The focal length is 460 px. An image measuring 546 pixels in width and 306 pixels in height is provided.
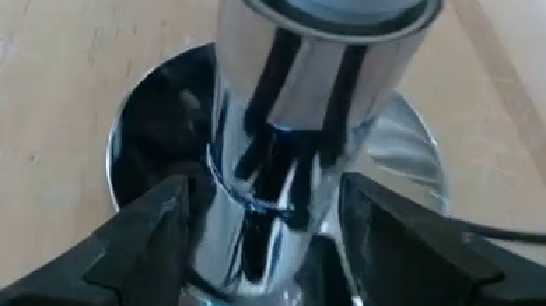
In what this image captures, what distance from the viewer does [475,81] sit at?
0.19 m

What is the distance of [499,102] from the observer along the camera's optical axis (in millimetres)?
185

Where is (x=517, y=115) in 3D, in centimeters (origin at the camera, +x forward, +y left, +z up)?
(18.2, -9.1, 1.5)

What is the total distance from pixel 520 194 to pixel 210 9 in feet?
0.46

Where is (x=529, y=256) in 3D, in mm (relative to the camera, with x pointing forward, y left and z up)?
(147, -76, -31)

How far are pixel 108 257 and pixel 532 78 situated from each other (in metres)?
0.19

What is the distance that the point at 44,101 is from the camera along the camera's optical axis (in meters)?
0.16

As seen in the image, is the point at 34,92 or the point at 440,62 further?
the point at 440,62

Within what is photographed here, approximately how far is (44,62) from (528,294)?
0.17 metres

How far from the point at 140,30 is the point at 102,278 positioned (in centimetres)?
15.0

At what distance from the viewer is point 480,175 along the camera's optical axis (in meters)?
0.16

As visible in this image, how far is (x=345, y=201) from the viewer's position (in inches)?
4.14

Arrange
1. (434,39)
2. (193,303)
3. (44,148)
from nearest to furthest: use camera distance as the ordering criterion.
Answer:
(193,303) → (44,148) → (434,39)

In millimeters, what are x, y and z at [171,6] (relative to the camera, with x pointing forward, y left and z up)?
(198, 46, 67)

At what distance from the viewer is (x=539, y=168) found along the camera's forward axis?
0.550ft

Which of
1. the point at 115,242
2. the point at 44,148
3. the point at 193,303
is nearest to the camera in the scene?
the point at 115,242

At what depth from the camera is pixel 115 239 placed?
0.07 meters

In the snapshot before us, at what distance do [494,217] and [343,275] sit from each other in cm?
6.0

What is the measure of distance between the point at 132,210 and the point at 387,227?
0.152 feet

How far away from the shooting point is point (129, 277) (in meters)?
0.06

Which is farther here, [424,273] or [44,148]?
[44,148]

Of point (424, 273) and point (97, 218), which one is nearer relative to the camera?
point (424, 273)

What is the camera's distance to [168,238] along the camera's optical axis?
80 mm
